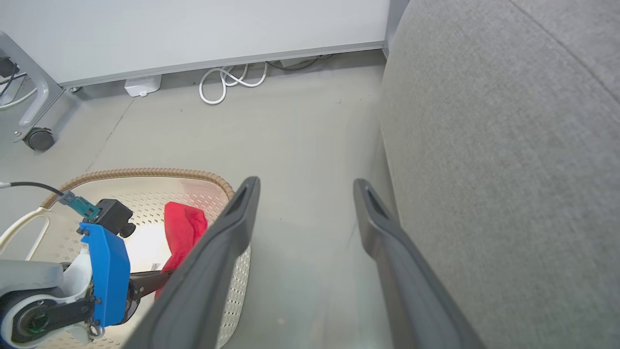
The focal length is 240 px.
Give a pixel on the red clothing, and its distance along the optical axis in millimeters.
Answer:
(181,228), 336 millimeters

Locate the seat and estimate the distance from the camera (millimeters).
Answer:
[508,145], 126 millimeters

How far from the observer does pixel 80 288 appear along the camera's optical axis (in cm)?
20.1

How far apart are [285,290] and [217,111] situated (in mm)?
471

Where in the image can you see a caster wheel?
[38, 138]

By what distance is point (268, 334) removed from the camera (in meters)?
0.341

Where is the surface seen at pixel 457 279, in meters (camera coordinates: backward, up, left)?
(-0.162, -0.074, -0.105)

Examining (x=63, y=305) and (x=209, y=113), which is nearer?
(x=63, y=305)

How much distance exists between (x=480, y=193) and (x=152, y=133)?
68.6 centimetres

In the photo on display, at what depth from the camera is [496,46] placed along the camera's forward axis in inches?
5.69

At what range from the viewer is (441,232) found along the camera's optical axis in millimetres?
184

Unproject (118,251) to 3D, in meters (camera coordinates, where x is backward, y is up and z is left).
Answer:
(-0.215, -0.073, 0.176)

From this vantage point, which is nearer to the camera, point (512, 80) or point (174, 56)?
point (512, 80)

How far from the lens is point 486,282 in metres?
0.134

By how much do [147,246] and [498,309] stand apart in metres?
0.495

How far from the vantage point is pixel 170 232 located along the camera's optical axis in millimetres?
335

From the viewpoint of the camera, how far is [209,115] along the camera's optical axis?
2.017 feet

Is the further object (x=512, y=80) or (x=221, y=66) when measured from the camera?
(x=221, y=66)

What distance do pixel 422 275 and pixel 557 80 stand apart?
0.423 feet

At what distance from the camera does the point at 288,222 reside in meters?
0.434

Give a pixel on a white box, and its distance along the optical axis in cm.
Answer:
(141, 86), 67.9 cm
